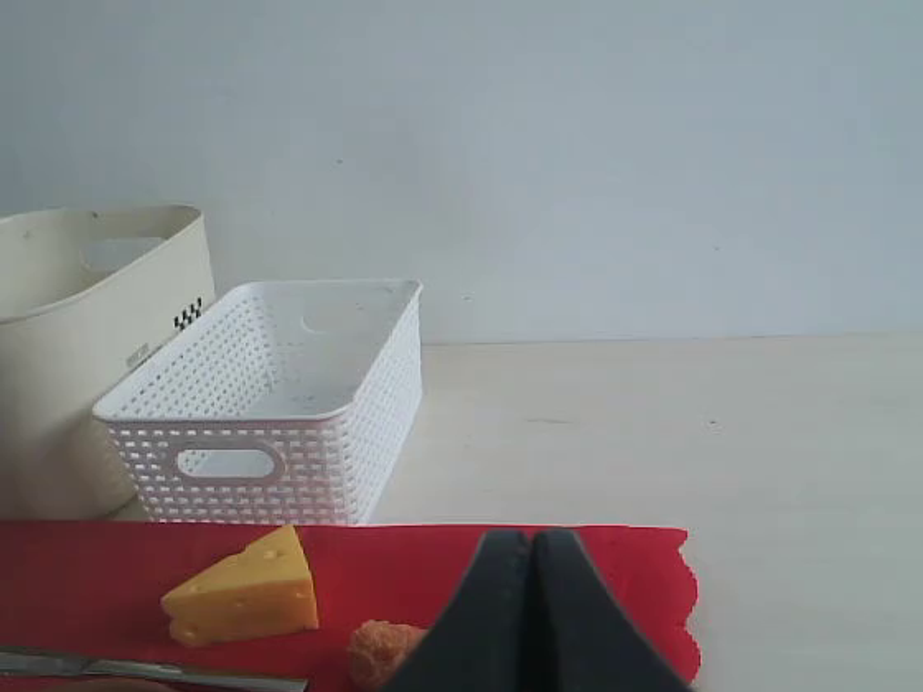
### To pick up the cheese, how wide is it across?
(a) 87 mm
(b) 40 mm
b

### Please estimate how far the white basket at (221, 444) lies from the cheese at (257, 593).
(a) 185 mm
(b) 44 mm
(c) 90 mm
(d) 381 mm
c

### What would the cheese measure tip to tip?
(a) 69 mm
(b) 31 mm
a

